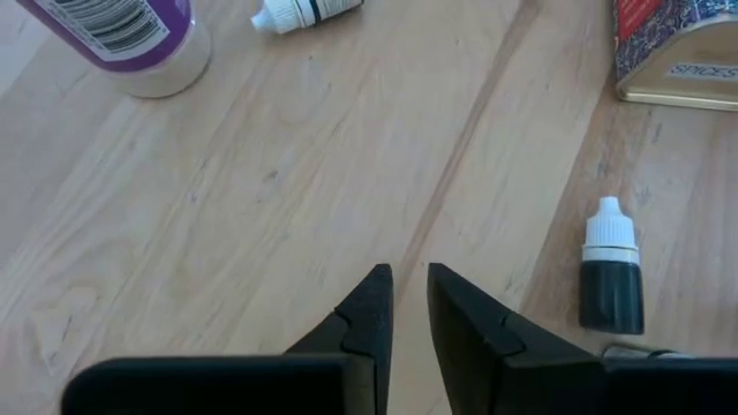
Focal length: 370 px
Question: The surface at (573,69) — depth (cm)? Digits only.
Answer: 16.1

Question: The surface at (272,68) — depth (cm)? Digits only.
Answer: 16.3

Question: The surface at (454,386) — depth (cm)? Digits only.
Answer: 8.2

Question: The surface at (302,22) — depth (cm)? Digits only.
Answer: 15.7

